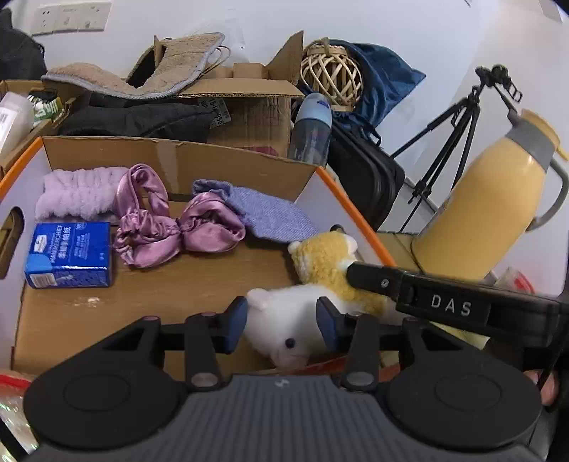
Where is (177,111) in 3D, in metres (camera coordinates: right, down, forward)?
(-0.115, -0.137, 0.250)

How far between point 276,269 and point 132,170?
0.161m

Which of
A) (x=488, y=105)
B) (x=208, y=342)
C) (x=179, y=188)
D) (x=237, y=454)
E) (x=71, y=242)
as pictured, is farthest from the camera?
(x=488, y=105)

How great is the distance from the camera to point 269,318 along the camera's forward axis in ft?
0.491

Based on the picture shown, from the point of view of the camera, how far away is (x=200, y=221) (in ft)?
0.687

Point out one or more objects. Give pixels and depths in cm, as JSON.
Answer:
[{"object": "blue tissue pack", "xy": [68, 254], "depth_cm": 14.9}, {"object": "red-and-orange cardboard box", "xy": [356, 217], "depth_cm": 25.8}, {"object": "lilac fluffy cloth", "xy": [78, 192], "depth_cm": 18.2}, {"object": "yellow thermos", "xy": [491, 213], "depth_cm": 27.7}, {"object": "yellow plush", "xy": [324, 259], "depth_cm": 21.5}, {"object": "white plush toy", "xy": [281, 341], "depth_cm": 14.5}]

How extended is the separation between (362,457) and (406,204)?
4.108 feet

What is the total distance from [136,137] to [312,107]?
0.334 m

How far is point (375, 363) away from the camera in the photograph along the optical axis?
0.066 m

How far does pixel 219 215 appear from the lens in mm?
206

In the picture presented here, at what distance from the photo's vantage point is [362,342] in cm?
7.9

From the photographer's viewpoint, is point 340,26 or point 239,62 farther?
point 340,26

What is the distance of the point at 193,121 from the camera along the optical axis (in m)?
0.257

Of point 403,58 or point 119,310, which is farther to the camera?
point 403,58

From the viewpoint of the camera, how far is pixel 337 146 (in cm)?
45.9

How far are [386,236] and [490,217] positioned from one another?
0.173 m

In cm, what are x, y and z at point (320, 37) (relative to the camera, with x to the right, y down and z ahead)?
(11.5, -60.7, 63.5)

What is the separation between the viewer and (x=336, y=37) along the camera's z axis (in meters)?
0.644
